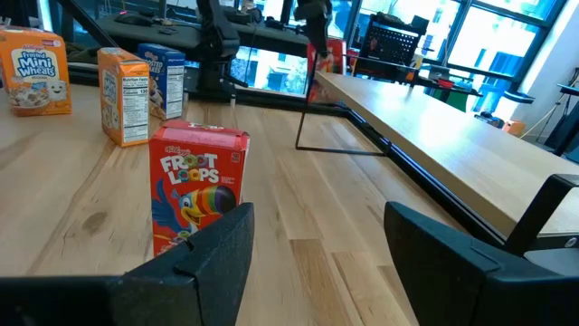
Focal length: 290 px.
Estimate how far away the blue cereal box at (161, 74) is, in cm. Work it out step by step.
Real size: about 12.8 cm
Endpoints: (161, 45), (161, 118)
Apparent size = 118 - 45 = 73 px
Distance = focal length * real size / apparent size = 290 * 12.8 / 73 = 50.8 cm
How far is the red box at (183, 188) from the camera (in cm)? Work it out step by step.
Real size: about 7.2 cm
Endpoints: (151, 188), (241, 188)
Apparent size = 241 - 151 = 90 px
Distance = focal length * real size / apparent size = 290 * 7.2 / 90 = 23.2 cm
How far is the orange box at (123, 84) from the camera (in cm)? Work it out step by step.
Real size: about 13.5 cm
Endpoints: (123, 50), (123, 146)
Apparent size = 146 - 50 = 96 px
Distance = focal length * real size / apparent size = 290 * 13.5 / 96 = 40.8 cm
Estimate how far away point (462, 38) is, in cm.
373.5
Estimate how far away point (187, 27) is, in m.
1.230
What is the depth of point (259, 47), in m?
1.067
